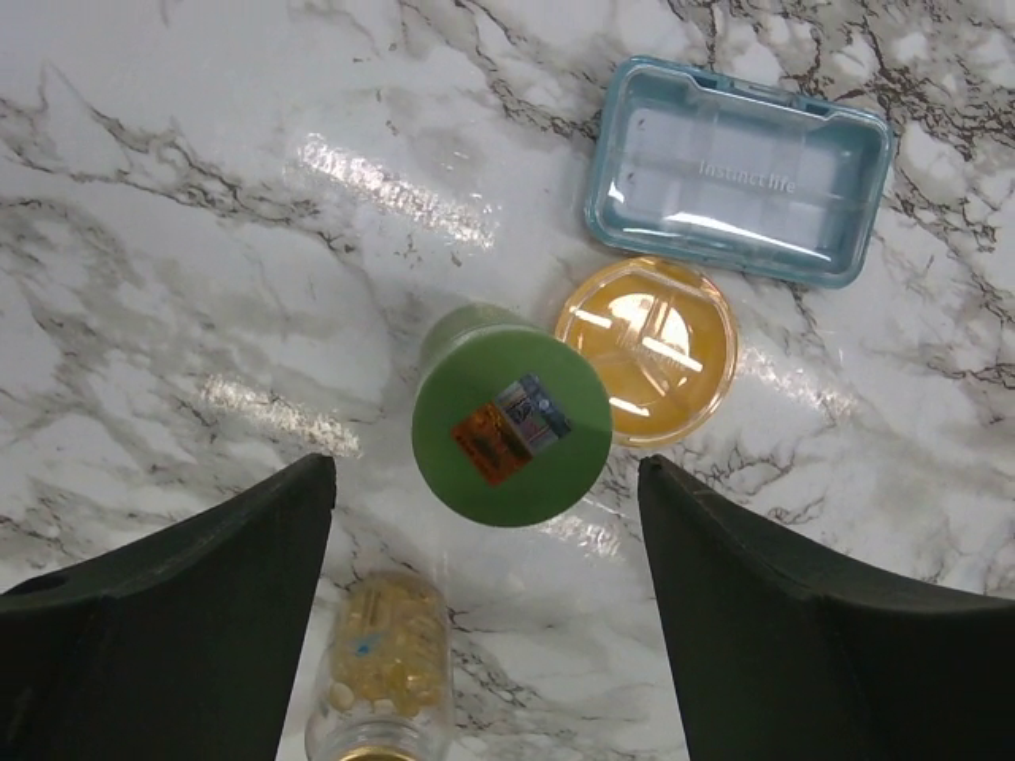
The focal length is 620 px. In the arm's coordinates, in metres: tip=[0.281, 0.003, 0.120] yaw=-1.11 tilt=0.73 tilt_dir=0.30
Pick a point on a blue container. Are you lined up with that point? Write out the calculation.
Blue container: at (727, 173)
Where the gripper would land, going straight down: (484, 465)
Offset right in the picture ≈ 0.106 m
Offset up in the picture ≈ 0.087 m
Picture right, in the arm's axes = (cos(yaw), sin(yaw)) = (cos(-1.11), sin(-1.11)) = (0.445, -0.896)
Picture up, in the arm's axes = (-sin(yaw), cos(yaw)) = (0.896, 0.445)
Move = offset right × picture right + offset up × picture up = 0.106 × (0.445, -0.896) + 0.087 × (0.896, 0.445) = (0.125, -0.056) m
New position = tip + move = (0.281, 0.003) + (0.125, -0.056) = (0.406, -0.053) m
Length of the move = √(0.125² + (-0.056)²) = 0.137 m
Lined up (within 0.02 m)? 0.137 ≥ 0.02, so no
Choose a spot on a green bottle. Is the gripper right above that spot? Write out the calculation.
Green bottle: at (513, 435)
Where the gripper would land, going straight down: (484, 465)
Offset right in the picture ≈ 0.007 m
Offset up in the picture ≈ 0.008 m
Picture right, in the arm's axes = (cos(yaw), sin(yaw)) = (cos(-1.11), sin(-1.11)) = (0.445, -0.896)
Picture up, in the arm's axes = (-sin(yaw), cos(yaw)) = (0.896, 0.445)
Move = offset right × picture right + offset up × picture up = 0.007 × (0.445, -0.896) + 0.008 × (0.896, 0.445) = (0.010, -0.003) m
New position = tip + move = (0.281, 0.003) + (0.010, -0.003) = (0.291, 0.000) m
Length of the move = √(0.010² + (-0.003)²) = 0.010 m
Lined up (within 0.02 m)? 0.010 < 0.02, so yes
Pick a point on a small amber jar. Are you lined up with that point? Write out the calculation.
Small amber jar: at (383, 709)
Where the gripper would land, going straight down: (484, 465)
Offset right in the picture ≈ -0.029 m
Offset up in the picture ≈ -0.086 m
Picture right, in the arm's axes = (cos(yaw), sin(yaw)) = (cos(-1.11), sin(-1.11)) = (0.445, -0.896)
Picture up, in the arm's axes = (-sin(yaw), cos(yaw)) = (0.896, 0.445)
Move = offset right × picture right + offset up × picture up = -0.029 × (0.445, -0.896) + (-0.086) × (0.896, 0.445) = (-0.090, -0.012) m
New position = tip + move = (0.281, 0.003) + (-0.090, -0.012) = (0.191, -0.009) m
Length of the move = √((-0.090)² + (-0.012)²) = 0.091 m
Lined up (within 0.02 m)? 0.091 ≥ 0.02, so no
